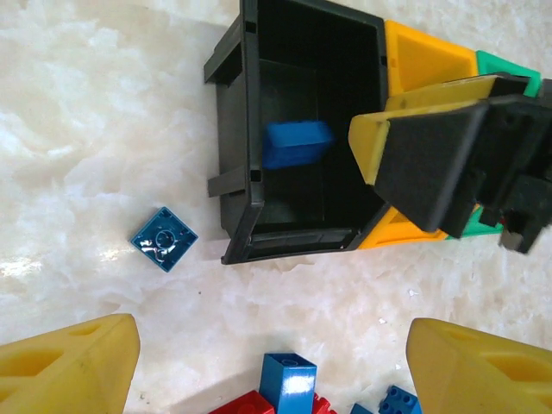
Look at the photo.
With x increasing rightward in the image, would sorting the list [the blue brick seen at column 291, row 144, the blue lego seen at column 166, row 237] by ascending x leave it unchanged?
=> No.
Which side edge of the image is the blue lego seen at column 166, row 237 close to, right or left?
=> Left.
